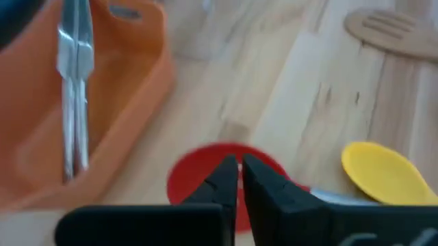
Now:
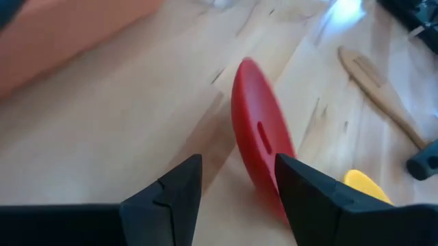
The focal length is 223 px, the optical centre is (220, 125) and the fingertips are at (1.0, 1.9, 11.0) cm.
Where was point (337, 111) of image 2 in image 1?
[346, 87]
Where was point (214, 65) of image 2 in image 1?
[218, 101]
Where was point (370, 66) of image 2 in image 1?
[386, 19]
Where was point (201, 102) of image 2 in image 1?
[211, 136]
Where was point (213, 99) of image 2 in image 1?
[220, 130]
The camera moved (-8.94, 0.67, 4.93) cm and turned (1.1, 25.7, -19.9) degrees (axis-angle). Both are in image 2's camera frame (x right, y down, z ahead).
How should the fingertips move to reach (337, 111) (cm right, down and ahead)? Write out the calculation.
In image 1: (346, 87)
Lens distortion: small
With the camera's turn undone = (346, 87) rotated by (-1.1, -25.7, 19.9) degrees = (240, 119)
Disparity in x = 240 − 337 = -97 px
Pixels from centre = 240 − 220 = 20 px
Depth = (focal length × move right − pixels from centre × move ahead) ÷ disparity = (223 × (-8.94) − 20 × 4.93) ÷ (-97) = (-1993.62 − 98.6) ÷ (-97) = -2092.22 ÷ (-97) = 21.6 cm
Right of the camera = (x − centre x) × depth ÷ focal length = (337 − 220) × 21.6 ÷ 223 = 11.3 cm
Down from the camera = (y − centre y) × depth ÷ focal length = (111 − 125) × 21.6 ÷ 223 = -1.4 cm
From the fingertips = (right, down, depth) − fingertips = (11.3, -1.4, 21.6) − (1.0, 1.9, 11.0) = (10.3, -3.3, 10.6) cm
Between the fingers? no
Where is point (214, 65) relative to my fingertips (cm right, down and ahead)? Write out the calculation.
In image 1: (218, 101)
Lens distortion: small
With the camera's turn undone = (218, 101) rotated by (-1.1, -25.7, 19.9) degrees = (122, 85)
Disparity in x = 122 − 214 = -92 px
Pixels from centre = 122 − 220 = -98 px
Depth = (focal length × move right − pixels from centre × move ahead) ÷ disparity = (223 × (-8.94) − (-98) × 4.93) ÷ (-92) = (-1993.62 − (-483.14)) ÷ (-92) = -1510.48 ÷ (-92) = 16.4 cm
Right of the camera = (x − centre x) × depth ÷ focal length = (214 − 220) × 16.4 ÷ 223 = -0.4 cm
Down from the camera = (y − centre y) × depth ÷ focal length = (65 − 125) × 16.4 ÷ 223 = -4.4 cm
From the fingertips = (right, down, depth) − fingertips = (-0.4, -4.4, 16.4) − (1.0, 1.9, 11.0) = (-1.4, -6.3, 5.4) cm
Between the fingers? no
